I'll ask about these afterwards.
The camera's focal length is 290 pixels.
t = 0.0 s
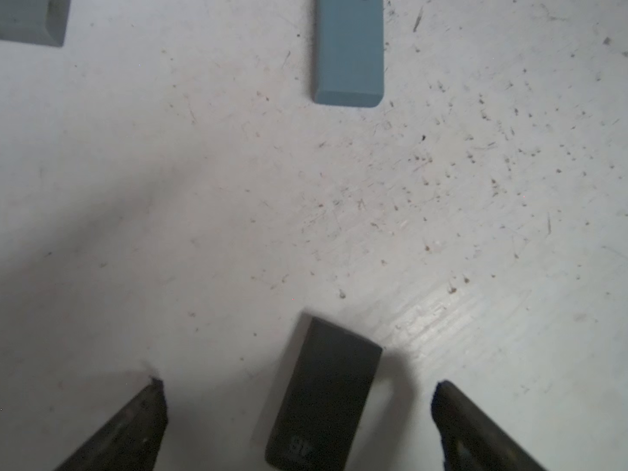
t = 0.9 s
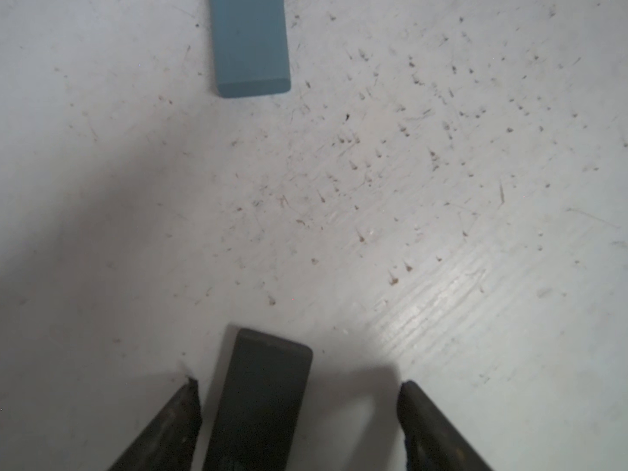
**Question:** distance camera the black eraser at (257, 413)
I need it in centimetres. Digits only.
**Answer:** 8.8

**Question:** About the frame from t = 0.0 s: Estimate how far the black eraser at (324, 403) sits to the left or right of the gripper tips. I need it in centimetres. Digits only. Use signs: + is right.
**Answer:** +0.9

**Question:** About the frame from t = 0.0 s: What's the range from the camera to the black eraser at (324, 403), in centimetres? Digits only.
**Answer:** 9.3

